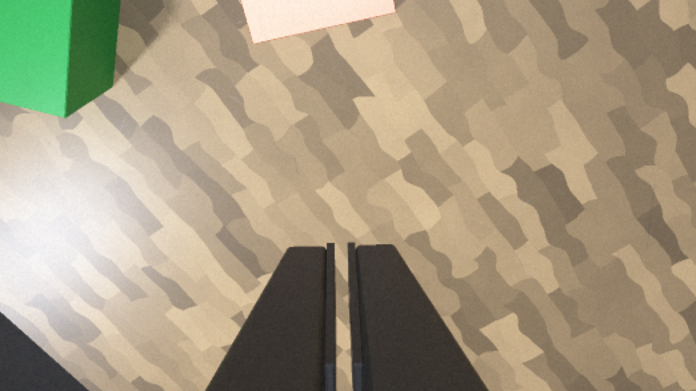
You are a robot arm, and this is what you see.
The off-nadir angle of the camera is 28 deg.
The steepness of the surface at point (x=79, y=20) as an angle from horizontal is 90 deg.
